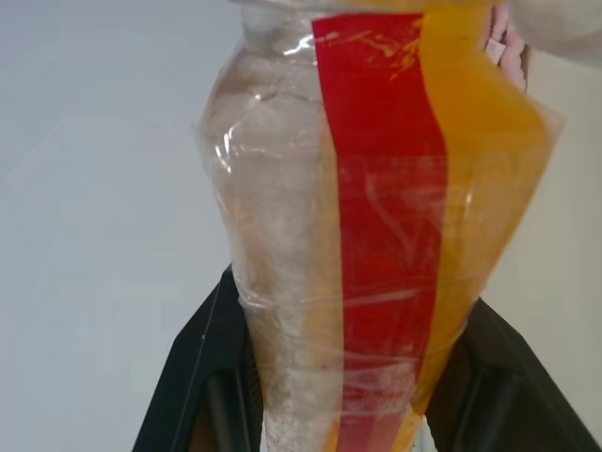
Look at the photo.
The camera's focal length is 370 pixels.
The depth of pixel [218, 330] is 7 cm.
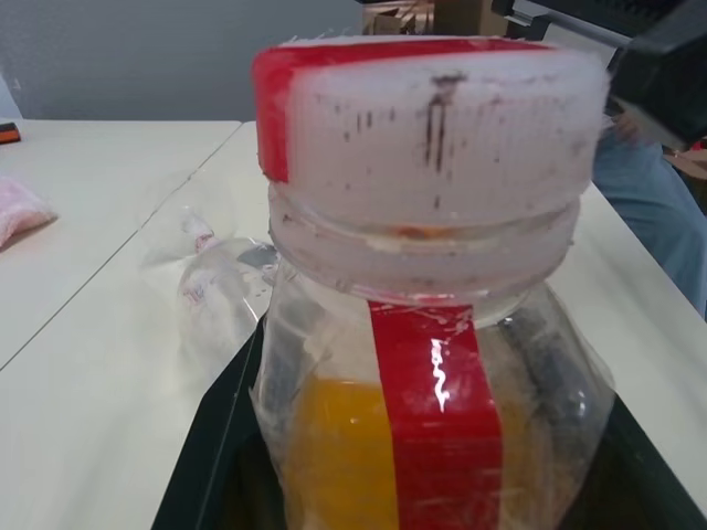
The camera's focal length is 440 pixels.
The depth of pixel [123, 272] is 31 cm.
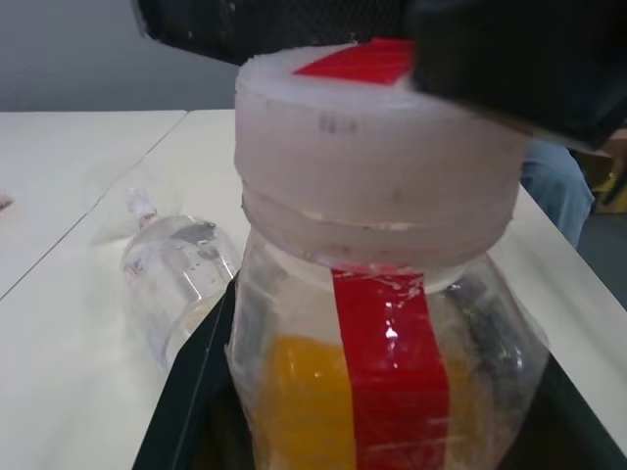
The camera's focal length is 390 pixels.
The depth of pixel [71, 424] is 18 cm.
